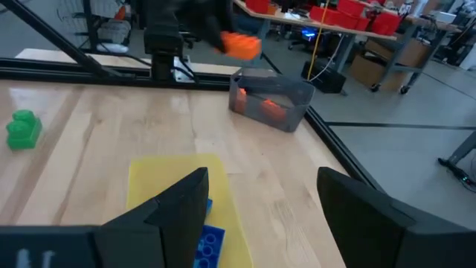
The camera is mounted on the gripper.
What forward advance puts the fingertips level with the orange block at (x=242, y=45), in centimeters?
25.7 centimeters

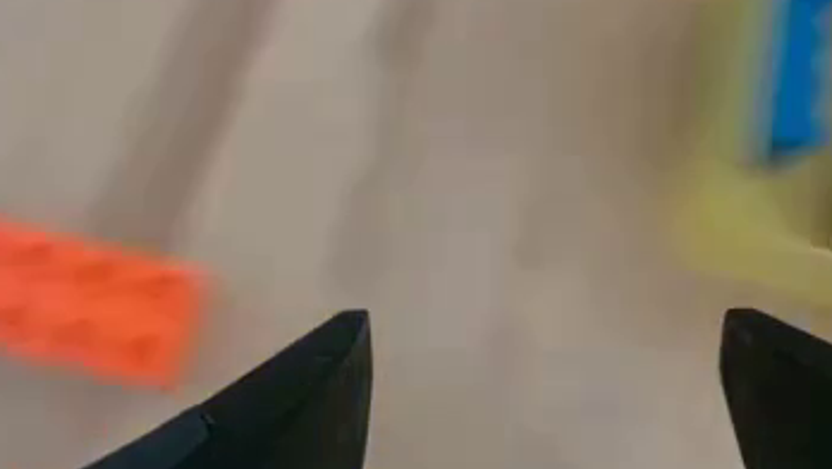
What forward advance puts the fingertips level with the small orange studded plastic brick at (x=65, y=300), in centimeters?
7.8 centimeters

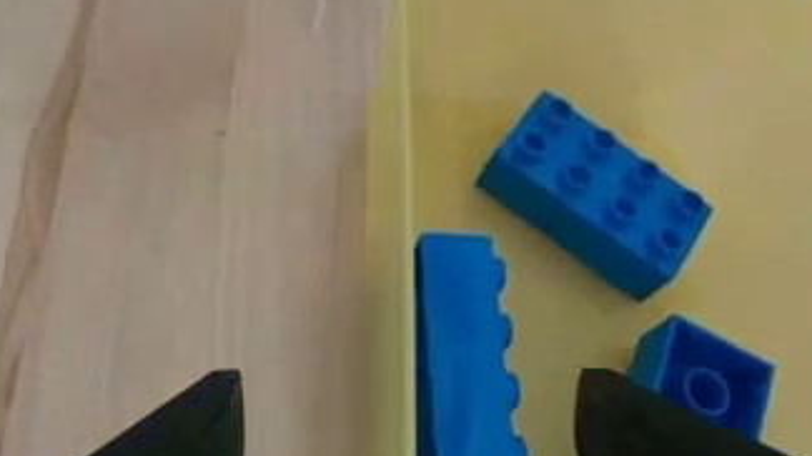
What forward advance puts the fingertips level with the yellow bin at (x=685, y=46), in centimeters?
15.7 centimeters

